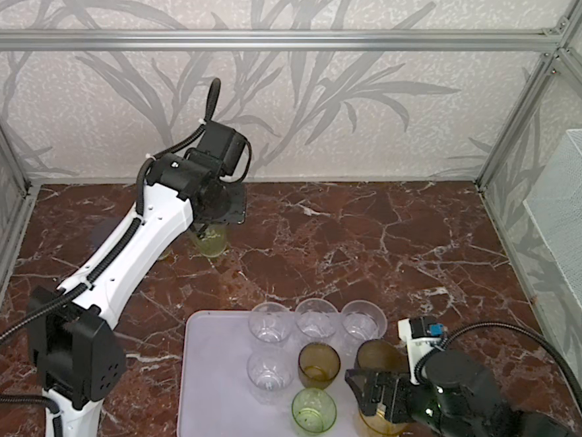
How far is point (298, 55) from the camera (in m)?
1.02
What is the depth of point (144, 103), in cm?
110.8
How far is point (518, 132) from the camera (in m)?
1.13
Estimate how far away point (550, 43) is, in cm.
96.5
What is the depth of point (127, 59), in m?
1.02
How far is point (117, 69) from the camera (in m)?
1.04
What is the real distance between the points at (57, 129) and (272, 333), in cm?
69.4
